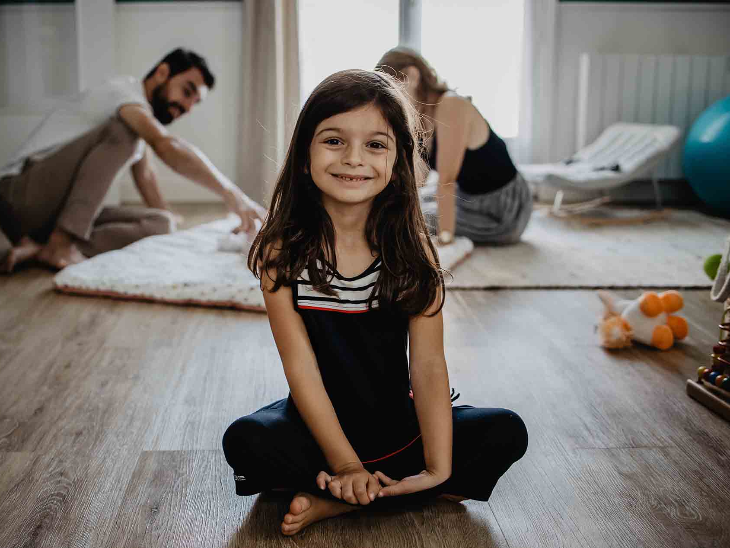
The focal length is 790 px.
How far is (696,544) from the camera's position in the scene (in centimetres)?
108

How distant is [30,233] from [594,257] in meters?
2.15

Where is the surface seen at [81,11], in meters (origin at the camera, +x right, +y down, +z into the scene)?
(-1.56, -1.44, 4.29)

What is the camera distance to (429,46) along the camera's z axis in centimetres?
481

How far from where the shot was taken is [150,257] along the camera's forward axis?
272cm

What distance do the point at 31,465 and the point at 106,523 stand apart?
258 millimetres

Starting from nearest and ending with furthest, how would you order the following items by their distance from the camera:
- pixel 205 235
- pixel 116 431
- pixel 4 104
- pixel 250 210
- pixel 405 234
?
1. pixel 405 234
2. pixel 116 431
3. pixel 250 210
4. pixel 205 235
5. pixel 4 104

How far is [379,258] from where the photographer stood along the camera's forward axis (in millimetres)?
1217

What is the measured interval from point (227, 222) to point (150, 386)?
2018mm

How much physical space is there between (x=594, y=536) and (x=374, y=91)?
2.30 ft

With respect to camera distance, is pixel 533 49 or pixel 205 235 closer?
pixel 205 235

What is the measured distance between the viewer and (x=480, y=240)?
11.0 ft

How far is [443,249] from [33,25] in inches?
108

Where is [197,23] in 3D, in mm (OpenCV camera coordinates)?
(-972, -1451, 4539)

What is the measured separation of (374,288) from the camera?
1.20 metres

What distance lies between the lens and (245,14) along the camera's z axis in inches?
176

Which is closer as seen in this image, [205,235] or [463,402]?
[463,402]

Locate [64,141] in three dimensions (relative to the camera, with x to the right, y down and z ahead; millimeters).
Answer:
(-1171, -516, 3043)

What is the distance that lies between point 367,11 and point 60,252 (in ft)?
8.89

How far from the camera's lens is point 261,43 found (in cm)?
448

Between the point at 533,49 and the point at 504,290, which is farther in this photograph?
the point at 533,49

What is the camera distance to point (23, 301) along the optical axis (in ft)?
7.72

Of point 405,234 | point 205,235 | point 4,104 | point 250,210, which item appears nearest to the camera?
point 405,234
